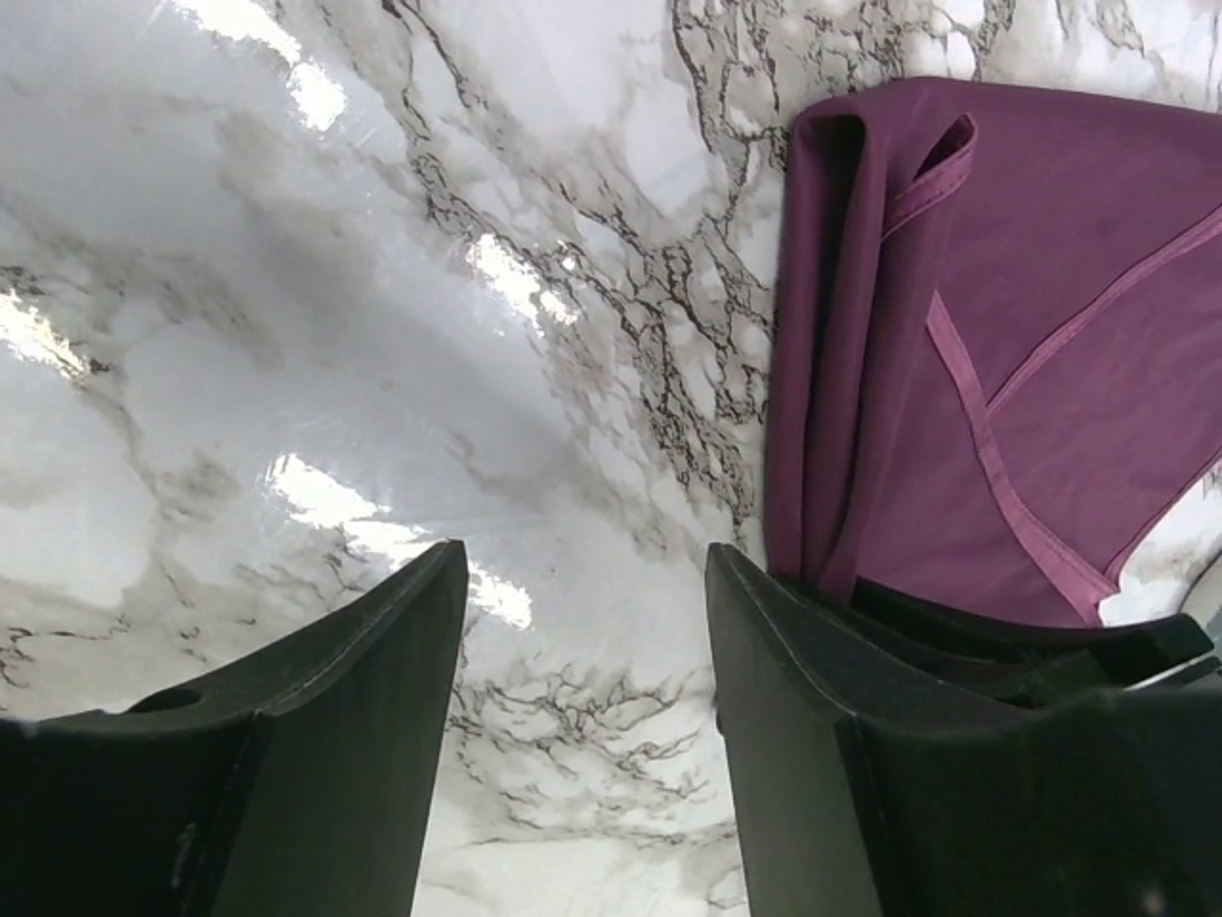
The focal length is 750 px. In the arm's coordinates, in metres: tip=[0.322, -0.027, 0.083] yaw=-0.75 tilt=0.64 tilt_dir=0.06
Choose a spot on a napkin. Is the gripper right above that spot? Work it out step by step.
Napkin: pixel (1070, 287)
Spot straight below the gripper: (478, 443)
Gap right in the image ~ 0.232 m
Gap up in the image ~ 0.024 m
Image right, in the arm's axes = (cos(yaw), sin(yaw)) = (cos(-0.75), sin(-0.75)) = (0.732, -0.682)
Image up, in the arm's axes = (-sin(yaw), cos(yaw)) = (0.682, 0.732)
Move = gap right * image right + gap up * image up = 0.232 * (0.732, -0.682) + 0.024 * (0.682, 0.732) = (0.186, -0.141) m
New position = tip + move = (0.322, -0.027) + (0.186, -0.141) = (0.508, -0.168) m
Distance to move = sqrt(0.186**2 + (-0.141)**2) = 0.233 m
Lined up (within 0.02 m)? 0.233 >= 0.02, so no
